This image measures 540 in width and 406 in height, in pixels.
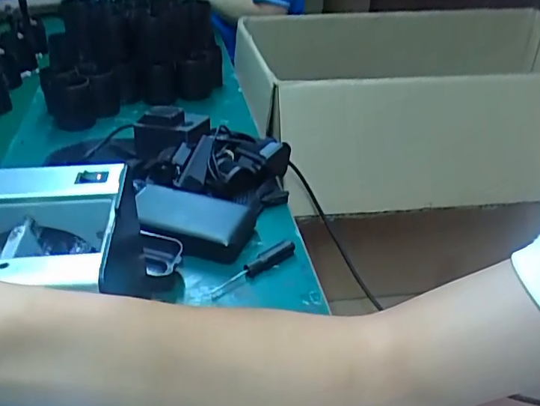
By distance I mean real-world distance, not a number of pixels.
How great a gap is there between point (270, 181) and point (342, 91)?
23.6cm

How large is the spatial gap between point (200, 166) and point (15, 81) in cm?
47.2

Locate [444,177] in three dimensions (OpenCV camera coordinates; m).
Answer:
(0.245, -0.036, 0.717)

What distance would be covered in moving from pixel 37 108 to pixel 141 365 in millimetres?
692

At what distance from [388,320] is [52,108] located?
24.48 inches

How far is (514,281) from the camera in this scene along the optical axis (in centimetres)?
27.8

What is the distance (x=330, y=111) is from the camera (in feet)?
2.61

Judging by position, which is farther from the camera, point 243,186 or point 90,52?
point 90,52

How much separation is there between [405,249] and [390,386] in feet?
1.90

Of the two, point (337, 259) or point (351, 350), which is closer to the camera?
point (351, 350)

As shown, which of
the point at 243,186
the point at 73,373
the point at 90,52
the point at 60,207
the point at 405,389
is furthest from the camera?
the point at 90,52

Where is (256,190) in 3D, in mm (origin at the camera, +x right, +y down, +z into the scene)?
(-15, -14, 593)

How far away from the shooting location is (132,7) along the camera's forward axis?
30.25 inches

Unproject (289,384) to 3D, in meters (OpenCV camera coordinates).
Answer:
(0.010, 0.092, 0.260)

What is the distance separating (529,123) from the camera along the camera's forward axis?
72.4 cm

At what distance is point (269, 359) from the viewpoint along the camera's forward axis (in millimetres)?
256

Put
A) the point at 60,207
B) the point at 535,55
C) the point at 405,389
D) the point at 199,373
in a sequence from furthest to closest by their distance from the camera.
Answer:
the point at 535,55 > the point at 60,207 > the point at 405,389 > the point at 199,373

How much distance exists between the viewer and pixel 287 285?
0.48m

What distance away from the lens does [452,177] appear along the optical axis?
2.359 ft

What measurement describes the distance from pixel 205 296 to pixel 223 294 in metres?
0.02

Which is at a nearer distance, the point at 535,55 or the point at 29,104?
the point at 29,104

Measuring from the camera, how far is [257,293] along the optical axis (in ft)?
1.56

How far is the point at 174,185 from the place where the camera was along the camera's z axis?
1.844 feet
